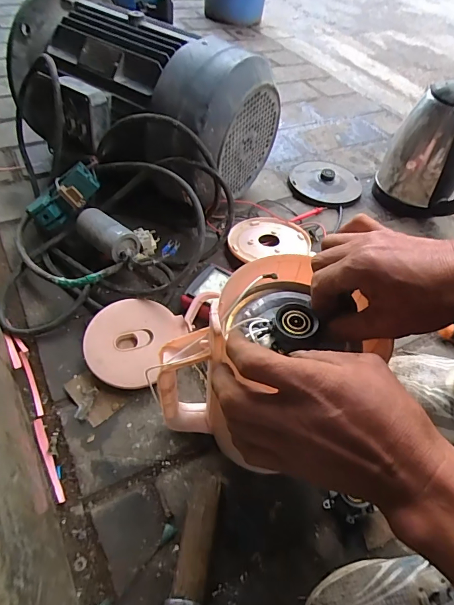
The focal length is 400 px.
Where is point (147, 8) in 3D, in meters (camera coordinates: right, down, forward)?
(-0.274, -1.019, 1.370)

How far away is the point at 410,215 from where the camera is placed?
799 mm

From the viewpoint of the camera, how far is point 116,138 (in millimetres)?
636

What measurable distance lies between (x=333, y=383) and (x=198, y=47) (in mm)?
585

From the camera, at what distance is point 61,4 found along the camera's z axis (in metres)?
0.731

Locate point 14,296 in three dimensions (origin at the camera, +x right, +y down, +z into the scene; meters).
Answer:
(-0.317, -0.008, 0.591)

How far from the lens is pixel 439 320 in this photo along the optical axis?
0.282 meters

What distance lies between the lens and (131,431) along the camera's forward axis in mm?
477

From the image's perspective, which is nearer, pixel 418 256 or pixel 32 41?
pixel 418 256

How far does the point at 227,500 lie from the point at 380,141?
3.102 feet

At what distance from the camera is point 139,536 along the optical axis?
0.410m

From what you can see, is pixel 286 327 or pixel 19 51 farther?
pixel 19 51

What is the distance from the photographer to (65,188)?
2.010ft

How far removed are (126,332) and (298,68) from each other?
1.222 metres

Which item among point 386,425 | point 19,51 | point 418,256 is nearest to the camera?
point 386,425

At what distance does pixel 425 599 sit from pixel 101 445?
0.348m

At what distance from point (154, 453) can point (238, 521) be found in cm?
12.0

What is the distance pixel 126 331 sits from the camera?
20.91 inches

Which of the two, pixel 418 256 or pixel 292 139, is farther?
pixel 292 139

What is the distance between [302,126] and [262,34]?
2.740ft

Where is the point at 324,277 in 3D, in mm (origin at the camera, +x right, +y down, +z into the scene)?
(77, -20, 313)

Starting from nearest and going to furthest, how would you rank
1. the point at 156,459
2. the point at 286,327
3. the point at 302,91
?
the point at 286,327
the point at 156,459
the point at 302,91

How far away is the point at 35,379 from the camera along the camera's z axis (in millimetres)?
517
